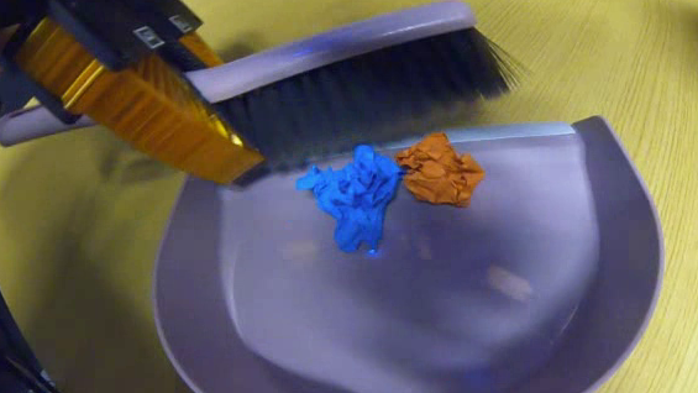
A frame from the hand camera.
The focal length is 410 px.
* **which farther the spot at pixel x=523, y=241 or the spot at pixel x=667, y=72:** The spot at pixel x=667, y=72.
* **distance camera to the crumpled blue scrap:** 17.9 centimetres.
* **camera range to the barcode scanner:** Not in frame.
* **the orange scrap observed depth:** 17.5 centimetres.
